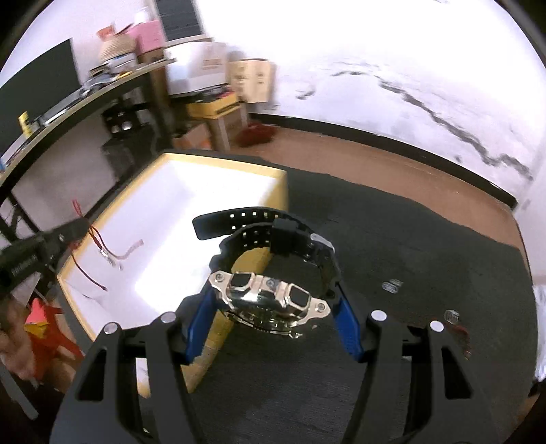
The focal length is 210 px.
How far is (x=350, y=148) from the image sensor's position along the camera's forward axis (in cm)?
134.6

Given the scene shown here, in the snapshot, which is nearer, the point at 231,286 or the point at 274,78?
the point at 231,286

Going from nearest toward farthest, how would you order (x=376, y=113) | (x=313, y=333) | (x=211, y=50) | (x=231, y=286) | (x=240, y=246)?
(x=231, y=286) → (x=240, y=246) → (x=313, y=333) → (x=211, y=50) → (x=376, y=113)

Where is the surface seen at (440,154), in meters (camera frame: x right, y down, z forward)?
(1.192, -0.502, 1.087)

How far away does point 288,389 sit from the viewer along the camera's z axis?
192mm

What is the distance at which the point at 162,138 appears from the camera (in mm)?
886

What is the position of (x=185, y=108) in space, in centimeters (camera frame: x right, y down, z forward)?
(-61.6, -80.1, 119.7)

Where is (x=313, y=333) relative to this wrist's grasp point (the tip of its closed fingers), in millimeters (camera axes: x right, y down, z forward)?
(48, 102, 108)

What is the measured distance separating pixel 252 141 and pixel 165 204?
46.03 inches

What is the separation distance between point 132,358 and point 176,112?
61.80 inches

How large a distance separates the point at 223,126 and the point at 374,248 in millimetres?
1265

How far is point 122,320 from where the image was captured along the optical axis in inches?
9.64

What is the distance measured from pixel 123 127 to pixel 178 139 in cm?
34.4

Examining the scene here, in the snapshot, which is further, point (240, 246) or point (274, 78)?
point (274, 78)

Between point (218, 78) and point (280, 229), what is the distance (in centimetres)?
155.4

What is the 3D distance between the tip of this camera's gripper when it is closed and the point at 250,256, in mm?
134

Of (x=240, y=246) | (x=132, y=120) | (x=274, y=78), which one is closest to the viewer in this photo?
(x=240, y=246)

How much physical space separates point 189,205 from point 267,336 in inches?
11.38

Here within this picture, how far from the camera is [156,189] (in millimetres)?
350

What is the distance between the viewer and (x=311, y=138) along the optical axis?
1448mm

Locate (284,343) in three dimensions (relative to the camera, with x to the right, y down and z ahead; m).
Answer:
(0.012, 0.148, 0.233)

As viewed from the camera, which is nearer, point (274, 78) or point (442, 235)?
point (442, 235)

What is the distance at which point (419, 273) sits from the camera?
272 mm

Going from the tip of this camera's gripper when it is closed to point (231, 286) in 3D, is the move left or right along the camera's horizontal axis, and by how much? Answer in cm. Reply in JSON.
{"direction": "left", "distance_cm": 2.0}

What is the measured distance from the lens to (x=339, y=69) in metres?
1.06

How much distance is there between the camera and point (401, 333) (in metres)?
0.06

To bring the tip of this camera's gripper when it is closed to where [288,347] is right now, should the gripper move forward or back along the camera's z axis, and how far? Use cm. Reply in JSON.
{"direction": "forward", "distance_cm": 9.9}
